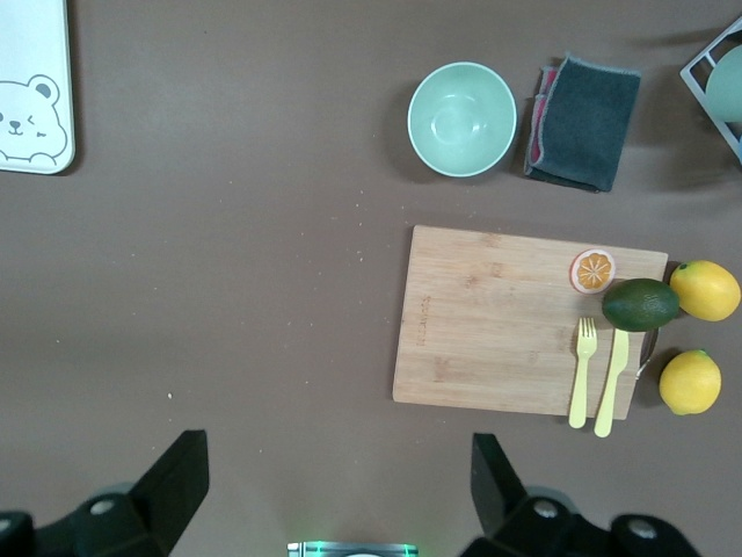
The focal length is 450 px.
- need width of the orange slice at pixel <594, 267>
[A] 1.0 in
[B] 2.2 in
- [B] 2.2 in
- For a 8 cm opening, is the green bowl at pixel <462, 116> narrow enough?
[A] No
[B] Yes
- [A] No
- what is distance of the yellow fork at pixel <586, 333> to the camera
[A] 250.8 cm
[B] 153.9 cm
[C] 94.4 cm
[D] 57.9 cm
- [D] 57.9 cm
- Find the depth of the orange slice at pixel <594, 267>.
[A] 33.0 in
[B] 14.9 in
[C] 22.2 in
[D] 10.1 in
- [C] 22.2 in
